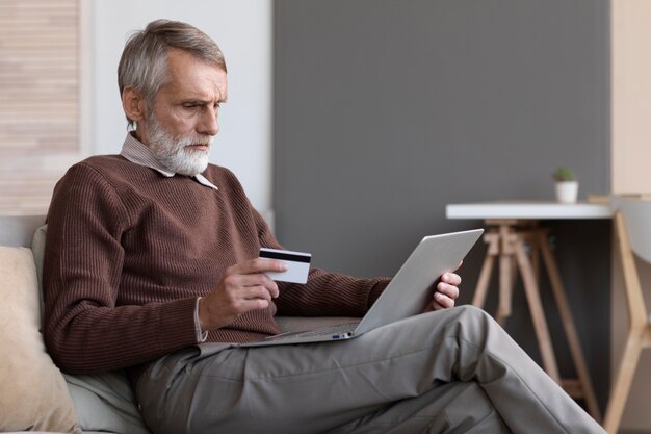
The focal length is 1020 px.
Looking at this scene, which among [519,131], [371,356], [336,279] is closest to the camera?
[371,356]

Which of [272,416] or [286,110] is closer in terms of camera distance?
[272,416]

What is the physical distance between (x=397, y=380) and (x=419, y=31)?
2650 mm

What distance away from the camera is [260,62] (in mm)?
4531

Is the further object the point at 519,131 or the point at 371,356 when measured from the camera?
the point at 519,131

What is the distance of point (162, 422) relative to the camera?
2133 mm

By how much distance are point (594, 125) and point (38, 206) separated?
8.04 ft

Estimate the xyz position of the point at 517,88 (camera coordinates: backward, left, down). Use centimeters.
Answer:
(-431, -81, -54)

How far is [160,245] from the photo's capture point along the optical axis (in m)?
2.35

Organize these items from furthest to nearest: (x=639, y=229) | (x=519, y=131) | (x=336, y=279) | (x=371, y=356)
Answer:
(x=519, y=131) → (x=639, y=229) → (x=336, y=279) → (x=371, y=356)

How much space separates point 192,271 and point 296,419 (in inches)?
19.7

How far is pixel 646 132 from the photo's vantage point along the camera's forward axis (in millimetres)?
4203

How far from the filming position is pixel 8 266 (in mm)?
2182

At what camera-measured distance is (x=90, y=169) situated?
231 cm

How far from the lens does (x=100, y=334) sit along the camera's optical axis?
2090 millimetres

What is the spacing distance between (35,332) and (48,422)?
0.66 feet

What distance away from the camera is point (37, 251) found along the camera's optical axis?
2328mm

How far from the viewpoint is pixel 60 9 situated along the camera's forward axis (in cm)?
452

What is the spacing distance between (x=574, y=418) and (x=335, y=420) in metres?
0.48

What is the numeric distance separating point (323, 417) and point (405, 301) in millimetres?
330

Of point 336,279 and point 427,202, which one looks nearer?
point 336,279

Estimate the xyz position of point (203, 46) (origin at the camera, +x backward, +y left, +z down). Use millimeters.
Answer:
(-2531, 302, -422)

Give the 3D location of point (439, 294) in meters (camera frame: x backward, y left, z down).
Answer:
(-2.34, -0.26, 0.18)
